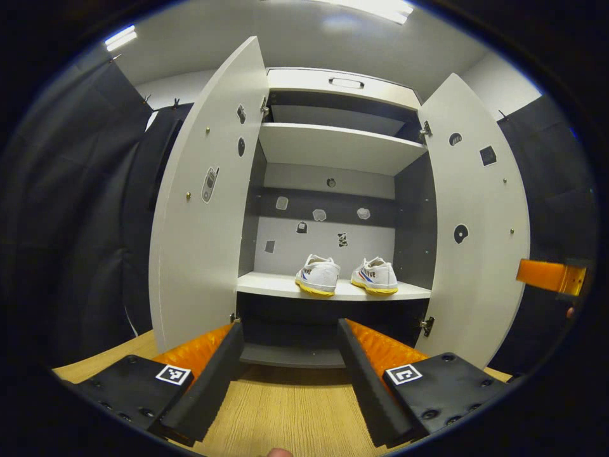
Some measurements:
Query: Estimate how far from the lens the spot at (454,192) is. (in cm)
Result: I'd say 35.9 centimeters.
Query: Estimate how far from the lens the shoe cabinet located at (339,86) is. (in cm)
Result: I'd say 48.7 centimeters.
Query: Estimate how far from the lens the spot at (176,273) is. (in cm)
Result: I'd say 17.8 centimeters.
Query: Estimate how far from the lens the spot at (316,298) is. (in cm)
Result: I'd say 40.0 centimeters.
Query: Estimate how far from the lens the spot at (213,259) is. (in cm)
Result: I'd say 28.2 centimeters.
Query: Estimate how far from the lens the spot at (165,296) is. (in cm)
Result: I'd say 15.4 centimeters.
